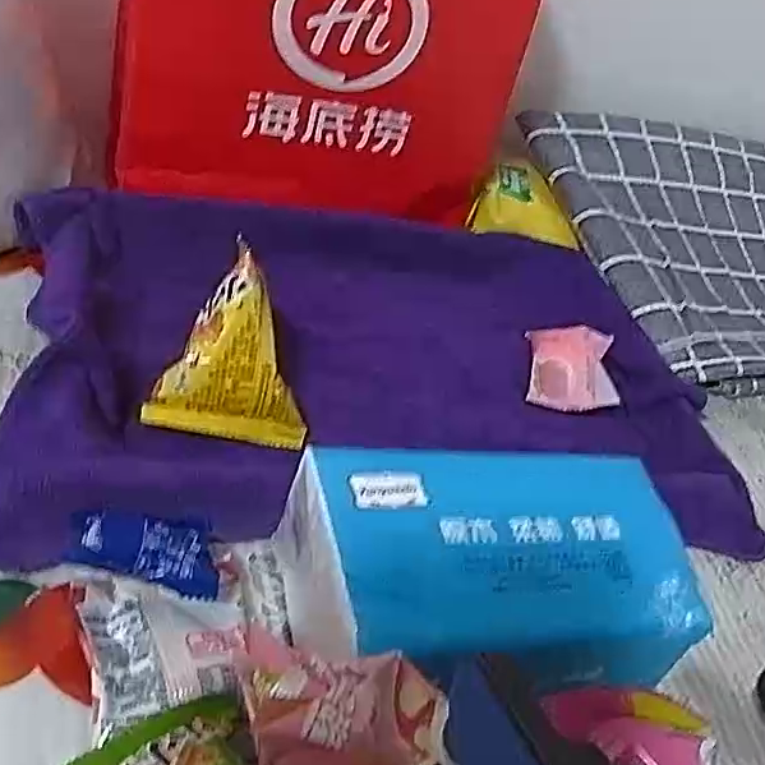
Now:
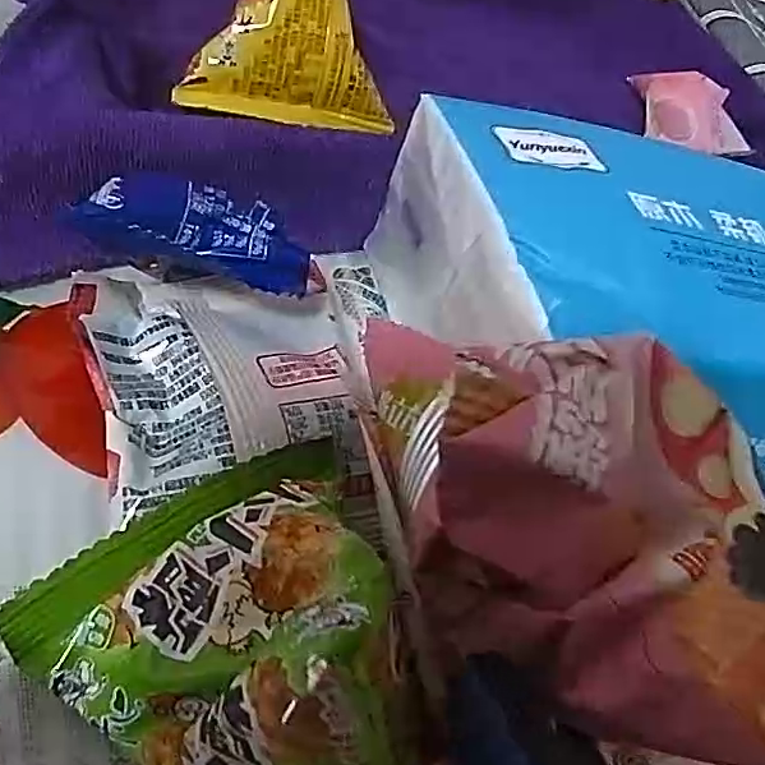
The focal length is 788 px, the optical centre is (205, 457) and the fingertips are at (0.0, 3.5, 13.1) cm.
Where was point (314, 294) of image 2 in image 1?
[227, 590]
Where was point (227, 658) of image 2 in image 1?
out of view
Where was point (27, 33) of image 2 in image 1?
[38, 376]
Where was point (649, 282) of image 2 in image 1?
[437, 595]
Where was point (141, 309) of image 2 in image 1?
[114, 597]
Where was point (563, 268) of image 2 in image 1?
[374, 593]
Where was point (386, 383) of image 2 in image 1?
[256, 666]
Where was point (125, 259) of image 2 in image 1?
[104, 567]
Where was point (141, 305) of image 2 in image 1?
[114, 594]
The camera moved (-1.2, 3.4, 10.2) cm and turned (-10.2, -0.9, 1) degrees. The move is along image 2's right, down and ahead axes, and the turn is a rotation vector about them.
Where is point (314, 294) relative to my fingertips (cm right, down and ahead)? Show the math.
Same point in image 1: (227, 590)
Lens distortion: small
With the camera's turn undone = (227, 590) rotated by (10.2, 0.9, -1) degrees = (240, 448)
Disparity in y = 448 − 294 = 154 px
Pixels from centre = 448 − 457 = -9 px
Depth = (focal length × move down − pixels from centre × move ahead) ÷ disparity = (788 × 3.4 − (-9) × 10.2) ÷ 154 = (2679.2 − (-91.8)) ÷ 154 = 2771 ÷ 154 = 18.0 cm
Right of the camera = (x − centre x) × depth ÷ focal length = (314 − 205) × 18.0 ÷ 788 = 2.5 cm
Down from the camera = (y − centre y) × depth ÷ focal length = (294 − 457) × 18.0 ÷ 788 = -3.7 cm
Offset = (right, down, depth) − fingertips = (2.5, -3.7, 18.0) − (0.0, 3.5, 13.1) = (2.5, -7.2, 4.9) cm
Between the fingers? no
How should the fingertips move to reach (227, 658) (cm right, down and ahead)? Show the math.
Same point in image 1: out of view, so can't triangulate
Estimated depth ≈ 11.7 cm
Right of the camera = (x − centre x) × depth ÷ focal length = (227 − 205) × 11.7 ÷ 788 = 0.3 cm
Down from the camera = (y − centre y) × depth ÷ focal length = (658 − 457) × 11.7 ÷ 788 = 3.0 cm
Offset = (right, down, depth) − fingertips = (0.3, 3.0, 11.7) − (0.0, 3.5, 13.1) = (0.3, -0.5, -1.4) cm
Between the fingers? yes
